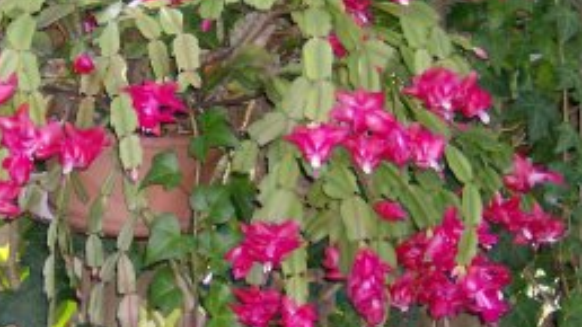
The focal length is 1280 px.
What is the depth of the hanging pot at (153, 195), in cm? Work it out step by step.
Edges: (69, 184), (206, 183)
True size: about 18.3 cm
Apparent size = sqrt((206 - 69)^2 + (184 - 183)^2) = 137 px
Depth = focal length * true size / apparent size = 1280 * 18.3 / 137 = 171.0 cm
